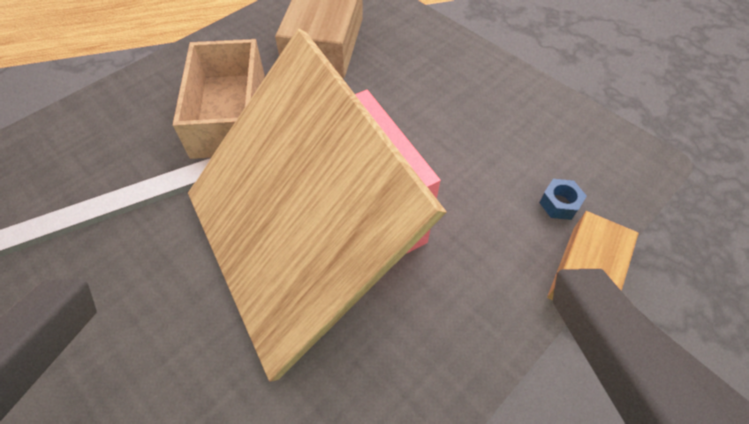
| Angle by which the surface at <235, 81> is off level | 0° |
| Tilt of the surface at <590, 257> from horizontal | 0° |
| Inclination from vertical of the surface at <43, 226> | 90° |
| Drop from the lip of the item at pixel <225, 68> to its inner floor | 0.026m |
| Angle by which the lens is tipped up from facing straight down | 33° |
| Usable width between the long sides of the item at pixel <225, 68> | 0.035m |
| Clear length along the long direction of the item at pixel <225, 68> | 0.065m |
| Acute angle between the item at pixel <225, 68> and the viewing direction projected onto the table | 5° |
